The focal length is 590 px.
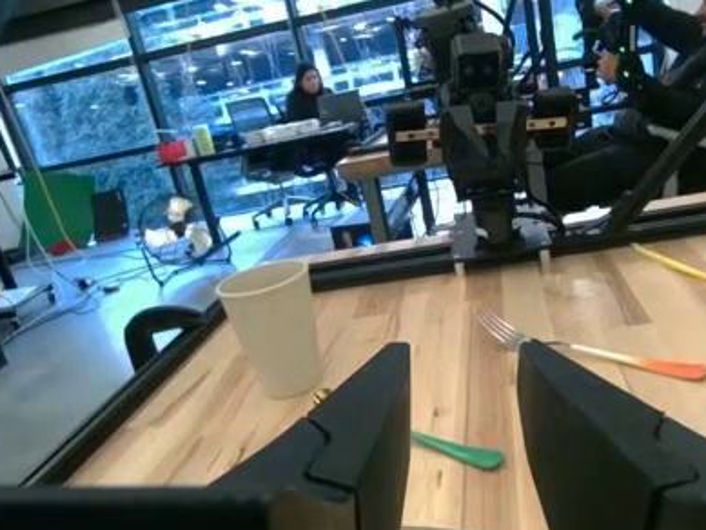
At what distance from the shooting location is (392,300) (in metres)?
0.717

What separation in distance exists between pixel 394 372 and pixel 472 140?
0.488 metres

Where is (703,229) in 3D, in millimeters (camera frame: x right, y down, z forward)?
(431, -44, 681)

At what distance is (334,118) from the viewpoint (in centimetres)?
371.0

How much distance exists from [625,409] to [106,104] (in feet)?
17.330

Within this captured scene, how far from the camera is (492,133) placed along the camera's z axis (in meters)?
0.583

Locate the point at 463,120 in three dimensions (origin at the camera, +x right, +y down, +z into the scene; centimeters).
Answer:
(10.7, -13.8, 55.8)

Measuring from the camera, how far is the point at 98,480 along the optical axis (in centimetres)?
48.5

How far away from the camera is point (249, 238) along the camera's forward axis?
13.923 ft

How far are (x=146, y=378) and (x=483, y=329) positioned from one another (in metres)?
0.350

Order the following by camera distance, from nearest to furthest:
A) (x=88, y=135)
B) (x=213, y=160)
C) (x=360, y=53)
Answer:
(x=213, y=160)
(x=360, y=53)
(x=88, y=135)

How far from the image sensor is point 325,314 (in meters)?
0.724

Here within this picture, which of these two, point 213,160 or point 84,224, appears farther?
point 84,224

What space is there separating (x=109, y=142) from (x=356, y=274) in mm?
4610

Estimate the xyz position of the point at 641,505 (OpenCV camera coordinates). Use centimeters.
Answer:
(3.0, 2.5, 5.8)

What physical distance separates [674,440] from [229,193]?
14.437ft

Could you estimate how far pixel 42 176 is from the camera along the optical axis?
4.605 m

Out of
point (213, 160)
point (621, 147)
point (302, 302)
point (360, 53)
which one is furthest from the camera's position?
point (360, 53)

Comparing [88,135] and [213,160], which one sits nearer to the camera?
[213,160]

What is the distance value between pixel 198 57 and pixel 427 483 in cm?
473.5

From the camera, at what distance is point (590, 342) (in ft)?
1.653

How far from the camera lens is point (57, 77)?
190.21 inches

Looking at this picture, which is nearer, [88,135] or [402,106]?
[402,106]
